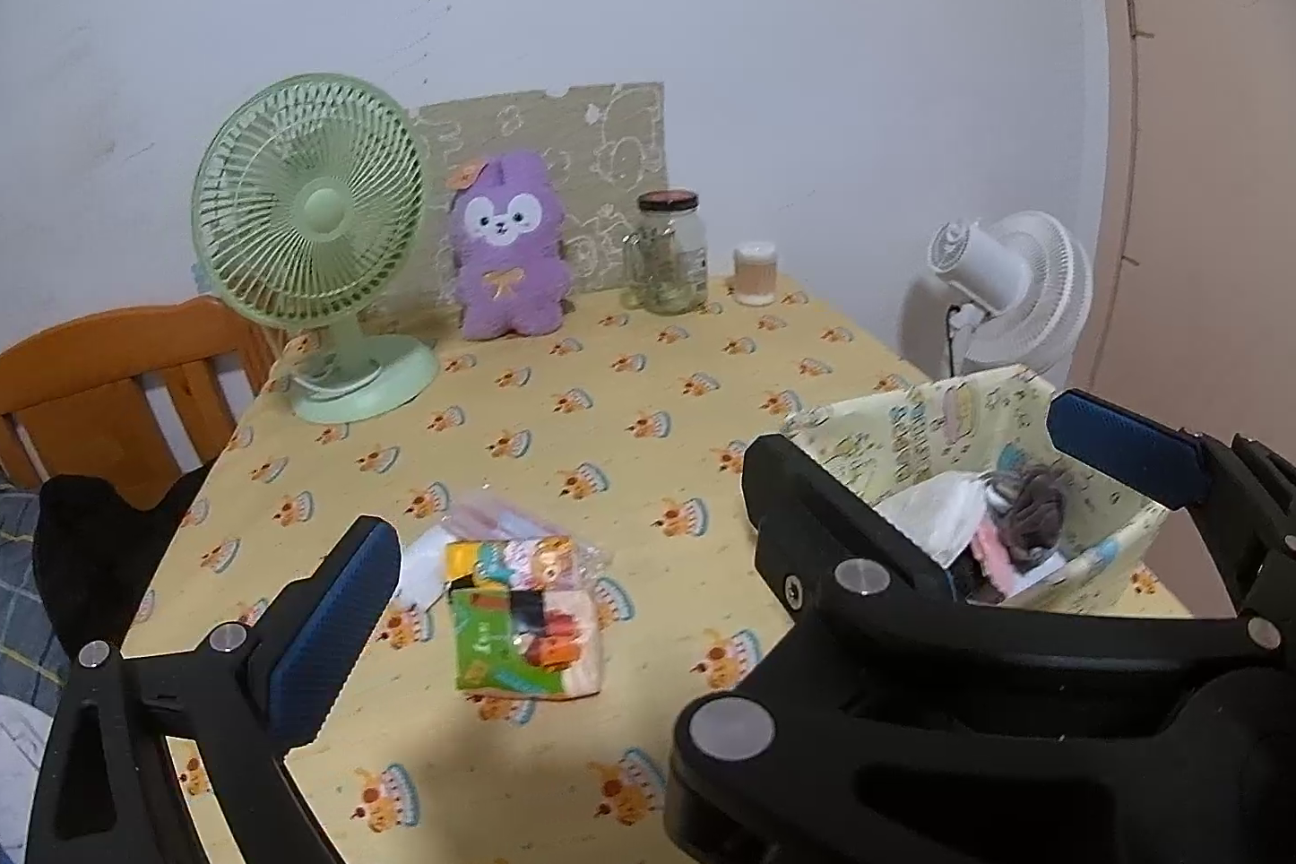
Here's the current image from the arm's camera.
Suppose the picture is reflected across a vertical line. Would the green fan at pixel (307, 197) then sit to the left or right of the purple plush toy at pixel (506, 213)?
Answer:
right
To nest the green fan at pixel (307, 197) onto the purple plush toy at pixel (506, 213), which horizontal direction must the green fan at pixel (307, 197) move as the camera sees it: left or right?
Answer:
right
